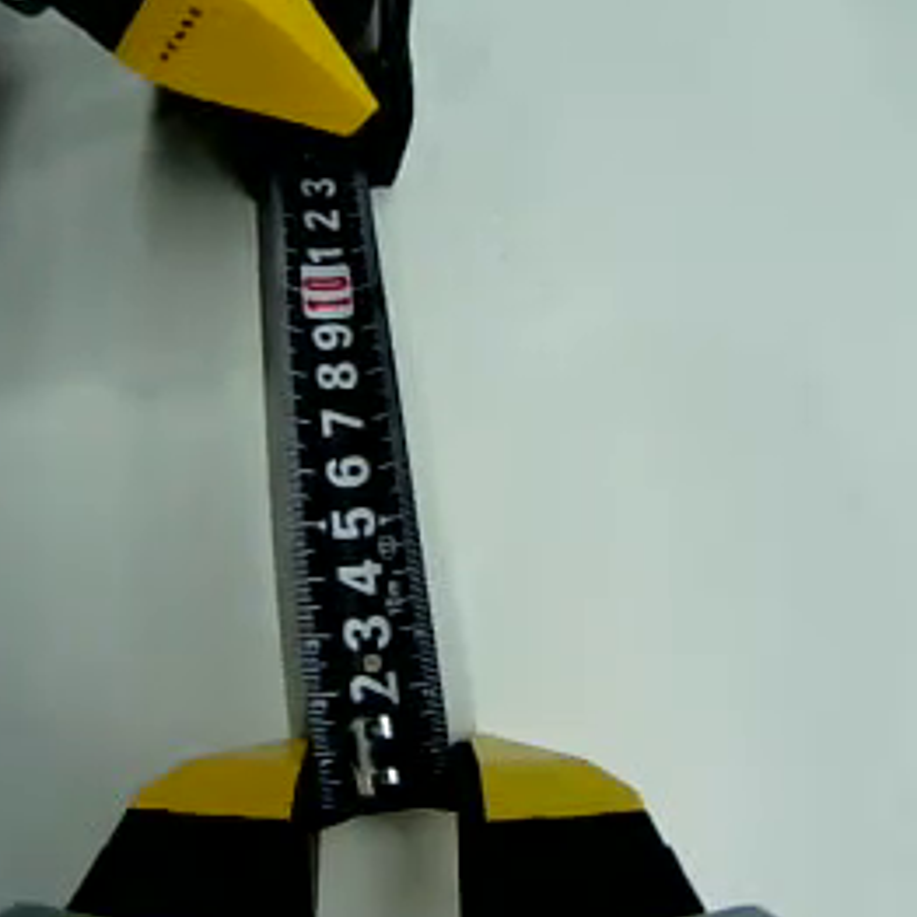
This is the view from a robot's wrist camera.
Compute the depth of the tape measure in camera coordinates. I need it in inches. 4.8
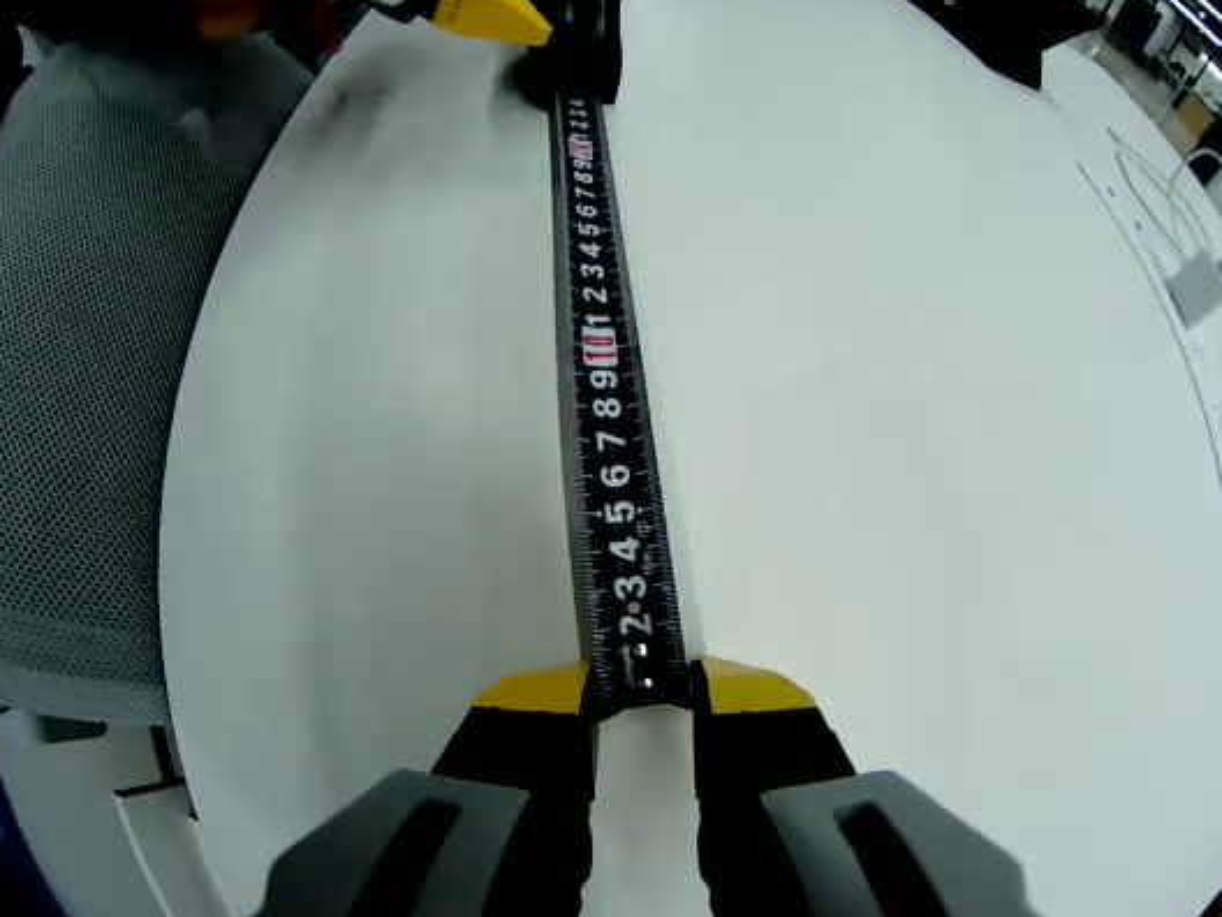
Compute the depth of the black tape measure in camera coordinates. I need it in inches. 4.8
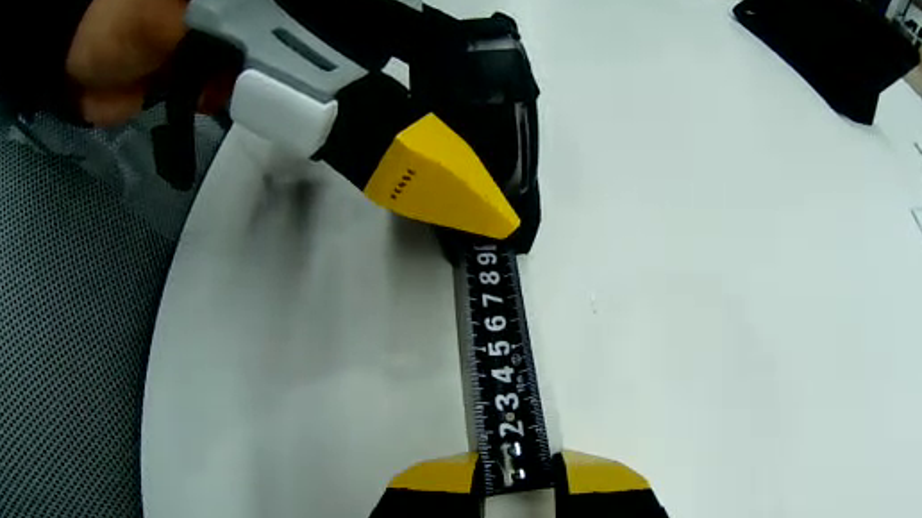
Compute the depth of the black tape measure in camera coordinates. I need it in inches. 4.7
